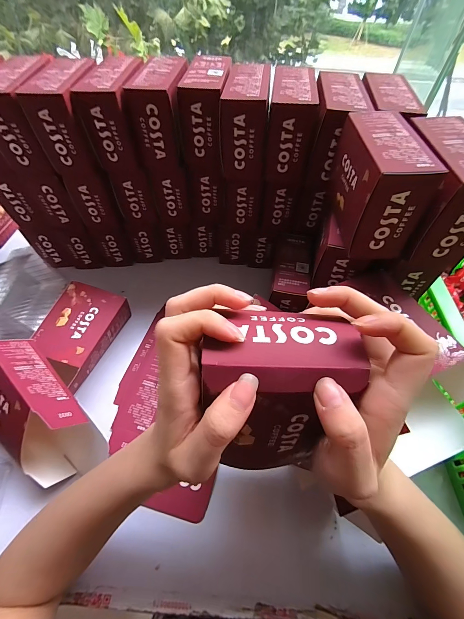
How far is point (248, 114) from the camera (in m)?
0.330
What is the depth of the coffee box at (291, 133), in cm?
35.9
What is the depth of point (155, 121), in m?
0.337
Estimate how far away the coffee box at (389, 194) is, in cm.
27.8
